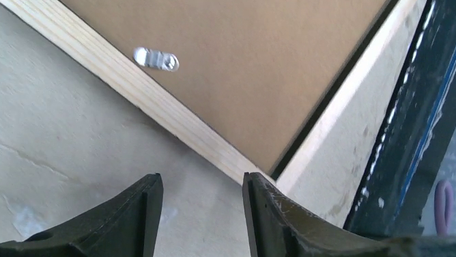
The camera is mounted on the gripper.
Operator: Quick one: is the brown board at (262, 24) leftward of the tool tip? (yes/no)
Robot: No.
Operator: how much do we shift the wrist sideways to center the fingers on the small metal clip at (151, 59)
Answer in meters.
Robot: Probably 0.026 meters left.
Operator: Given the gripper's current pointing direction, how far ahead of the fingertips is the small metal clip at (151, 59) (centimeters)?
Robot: Close to 4.5 centimeters.
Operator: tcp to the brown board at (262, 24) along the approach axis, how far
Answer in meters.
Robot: About 0.081 meters.
